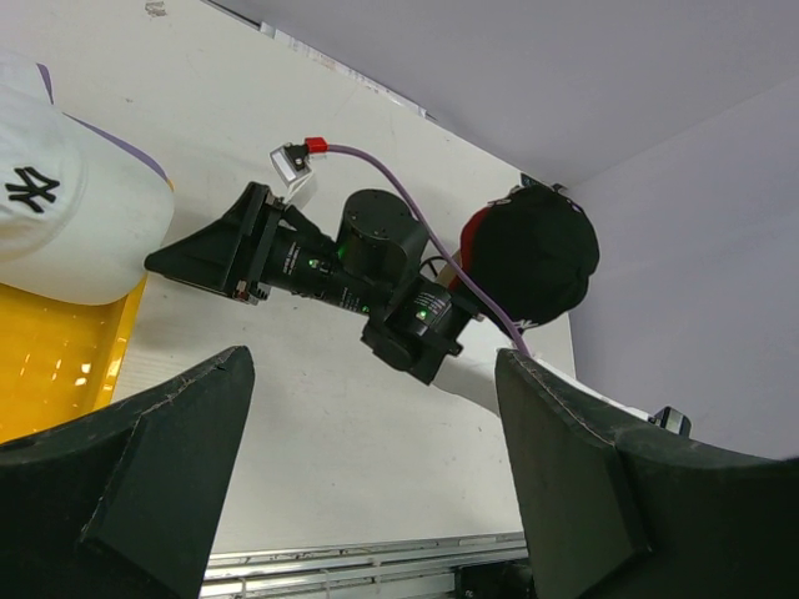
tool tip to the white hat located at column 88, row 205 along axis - 10 in.
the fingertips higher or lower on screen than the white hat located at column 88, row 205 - Lower.
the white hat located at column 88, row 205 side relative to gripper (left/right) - Left.
